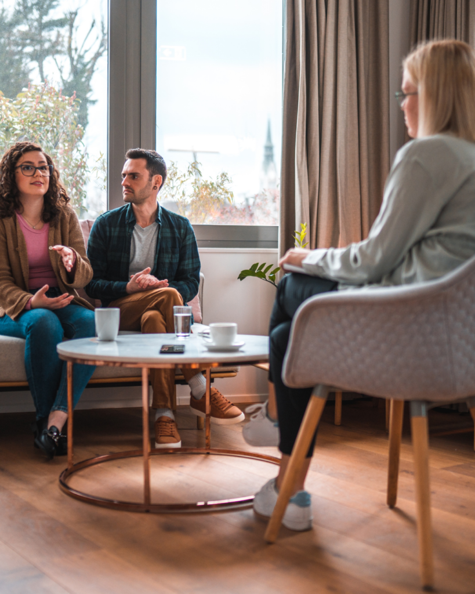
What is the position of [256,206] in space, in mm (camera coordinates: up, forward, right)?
(506, 3404, 103)

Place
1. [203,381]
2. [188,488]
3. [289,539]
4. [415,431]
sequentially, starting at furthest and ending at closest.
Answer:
[203,381], [188,488], [289,539], [415,431]

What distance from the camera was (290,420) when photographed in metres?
1.50

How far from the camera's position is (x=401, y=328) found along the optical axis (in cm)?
119

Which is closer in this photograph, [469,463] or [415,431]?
[415,431]

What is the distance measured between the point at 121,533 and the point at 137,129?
87.5 inches

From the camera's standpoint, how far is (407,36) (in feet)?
11.6

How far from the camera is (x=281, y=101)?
11.2ft

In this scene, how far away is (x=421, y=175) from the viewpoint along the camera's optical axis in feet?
4.05

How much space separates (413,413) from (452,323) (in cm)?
20

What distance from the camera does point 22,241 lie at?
2.54 metres

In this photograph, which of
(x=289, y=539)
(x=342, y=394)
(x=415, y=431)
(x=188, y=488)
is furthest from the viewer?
(x=342, y=394)

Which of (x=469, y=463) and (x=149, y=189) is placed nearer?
(x=469, y=463)

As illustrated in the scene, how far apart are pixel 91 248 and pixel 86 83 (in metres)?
0.93

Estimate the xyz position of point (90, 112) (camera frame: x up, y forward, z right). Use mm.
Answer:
(940, 3119, -752)

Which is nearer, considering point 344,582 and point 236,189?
point 344,582

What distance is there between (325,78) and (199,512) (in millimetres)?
2398

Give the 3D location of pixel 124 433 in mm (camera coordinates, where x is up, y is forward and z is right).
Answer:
(-568, 2553, -473)

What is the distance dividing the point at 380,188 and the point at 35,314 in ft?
6.52

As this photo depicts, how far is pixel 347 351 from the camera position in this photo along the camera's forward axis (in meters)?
1.27

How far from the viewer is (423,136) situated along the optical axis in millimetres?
1344

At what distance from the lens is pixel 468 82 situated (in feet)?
4.28

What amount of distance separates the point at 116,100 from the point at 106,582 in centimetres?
249
